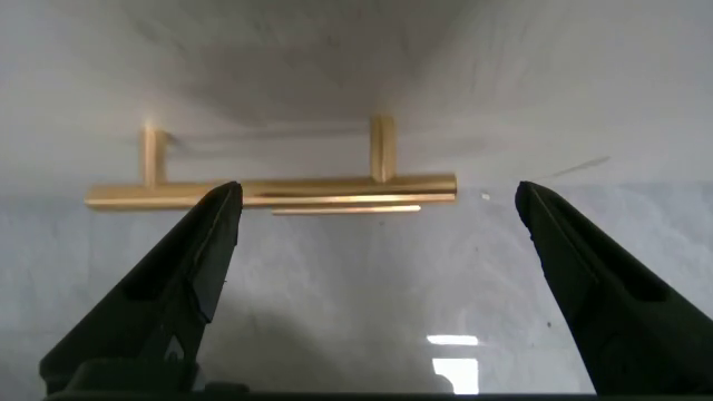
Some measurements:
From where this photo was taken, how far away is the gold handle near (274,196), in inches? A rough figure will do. 5 inches
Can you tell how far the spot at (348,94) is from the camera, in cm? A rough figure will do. 14 centimetres
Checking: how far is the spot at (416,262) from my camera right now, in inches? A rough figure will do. 22 inches
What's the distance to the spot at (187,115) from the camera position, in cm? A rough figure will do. 15 centimetres
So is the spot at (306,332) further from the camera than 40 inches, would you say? nope
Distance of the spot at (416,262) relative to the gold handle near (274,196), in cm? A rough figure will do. 44 centimetres
